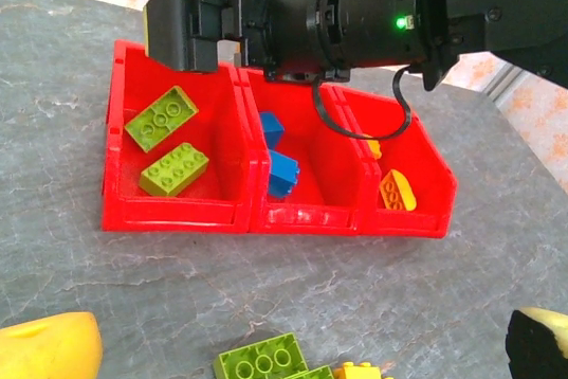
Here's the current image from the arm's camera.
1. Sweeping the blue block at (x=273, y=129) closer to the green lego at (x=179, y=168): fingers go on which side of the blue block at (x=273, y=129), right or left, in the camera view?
right
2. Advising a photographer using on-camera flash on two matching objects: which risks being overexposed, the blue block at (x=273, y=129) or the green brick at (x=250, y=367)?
the green brick
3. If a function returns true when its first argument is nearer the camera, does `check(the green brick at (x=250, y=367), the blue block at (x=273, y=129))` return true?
yes
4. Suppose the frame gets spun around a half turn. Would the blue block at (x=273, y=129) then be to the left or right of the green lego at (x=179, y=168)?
left
